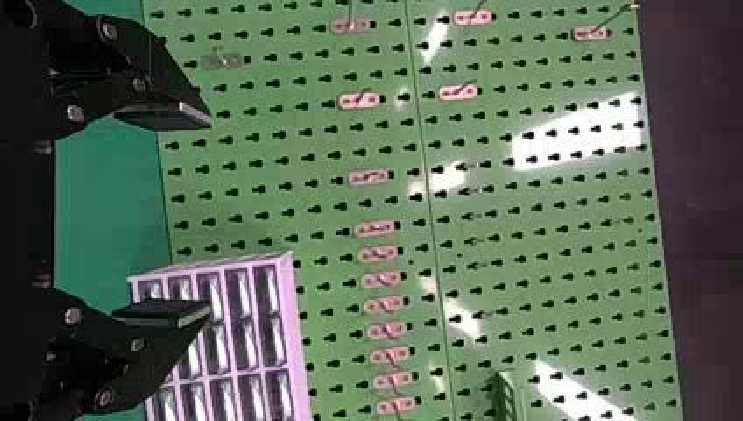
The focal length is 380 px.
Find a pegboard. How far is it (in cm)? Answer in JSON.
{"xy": [514, 199], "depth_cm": 76.6}
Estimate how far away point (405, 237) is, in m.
0.743
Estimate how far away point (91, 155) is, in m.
0.516
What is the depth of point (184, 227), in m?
0.717
